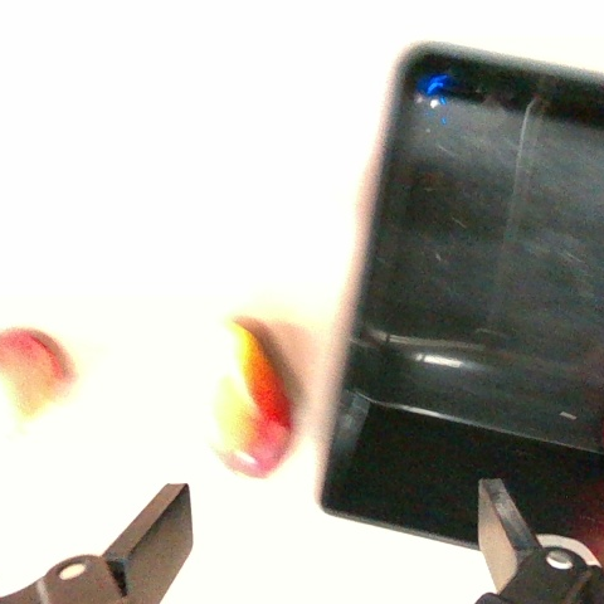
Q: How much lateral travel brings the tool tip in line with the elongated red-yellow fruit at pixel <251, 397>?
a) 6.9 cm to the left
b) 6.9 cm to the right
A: a
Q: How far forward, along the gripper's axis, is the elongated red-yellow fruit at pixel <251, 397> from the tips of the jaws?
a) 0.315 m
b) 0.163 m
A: b
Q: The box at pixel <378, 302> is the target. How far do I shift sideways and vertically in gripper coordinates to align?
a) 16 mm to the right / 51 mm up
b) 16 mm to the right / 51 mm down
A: a
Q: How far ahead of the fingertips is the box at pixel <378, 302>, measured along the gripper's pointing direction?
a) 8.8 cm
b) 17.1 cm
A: b
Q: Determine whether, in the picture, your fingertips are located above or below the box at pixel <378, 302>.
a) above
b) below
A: b
